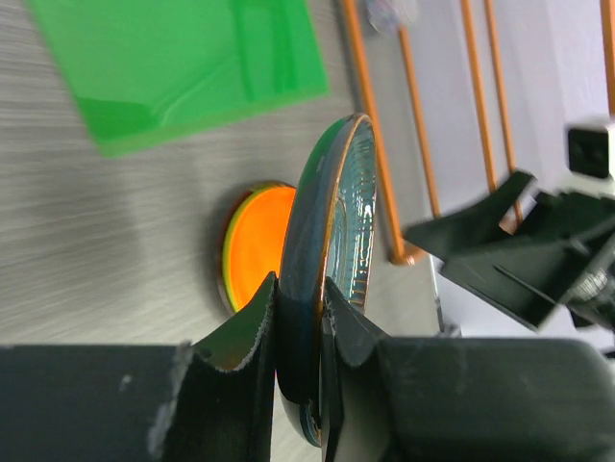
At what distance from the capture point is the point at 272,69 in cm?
40.8

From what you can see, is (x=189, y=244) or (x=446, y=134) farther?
(x=446, y=134)

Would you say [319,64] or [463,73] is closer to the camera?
[319,64]

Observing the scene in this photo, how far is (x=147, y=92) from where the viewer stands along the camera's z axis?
0.297 meters

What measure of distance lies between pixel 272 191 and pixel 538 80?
0.523 m

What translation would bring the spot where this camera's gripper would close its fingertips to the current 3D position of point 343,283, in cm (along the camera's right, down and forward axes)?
(2.3, 1.1, 6.7)

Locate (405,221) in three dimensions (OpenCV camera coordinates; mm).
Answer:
(160, -19, 626)

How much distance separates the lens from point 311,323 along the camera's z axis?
0.107 metres

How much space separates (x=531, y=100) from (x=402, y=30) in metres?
0.246

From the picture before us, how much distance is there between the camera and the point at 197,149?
0.331m

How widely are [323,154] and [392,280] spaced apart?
1.629ft

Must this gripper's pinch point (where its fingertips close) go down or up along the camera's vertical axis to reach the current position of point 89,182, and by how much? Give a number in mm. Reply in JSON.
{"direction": "up", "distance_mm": 53}

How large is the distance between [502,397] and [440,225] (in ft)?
0.974

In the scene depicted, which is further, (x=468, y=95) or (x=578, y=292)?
(x=468, y=95)

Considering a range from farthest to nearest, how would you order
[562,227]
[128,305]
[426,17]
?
[426,17]
[128,305]
[562,227]

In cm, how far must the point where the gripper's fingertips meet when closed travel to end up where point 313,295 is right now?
4.1

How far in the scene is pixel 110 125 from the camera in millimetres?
274

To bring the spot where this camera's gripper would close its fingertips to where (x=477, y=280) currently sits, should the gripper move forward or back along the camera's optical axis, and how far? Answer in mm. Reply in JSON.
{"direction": "forward", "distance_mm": 101}

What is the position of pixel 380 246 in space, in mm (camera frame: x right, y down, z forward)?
(107, 21, 568)

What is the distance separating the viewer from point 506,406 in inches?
1.25

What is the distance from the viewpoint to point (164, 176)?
0.305m

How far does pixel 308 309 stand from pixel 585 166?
0.291 m

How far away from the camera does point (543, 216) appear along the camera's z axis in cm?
29.9

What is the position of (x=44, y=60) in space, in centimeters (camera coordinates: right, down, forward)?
(-17.2, -11.3, 24.4)

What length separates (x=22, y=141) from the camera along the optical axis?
232mm

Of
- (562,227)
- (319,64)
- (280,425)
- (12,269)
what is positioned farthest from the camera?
(319,64)

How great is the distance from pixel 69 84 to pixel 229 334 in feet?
0.836
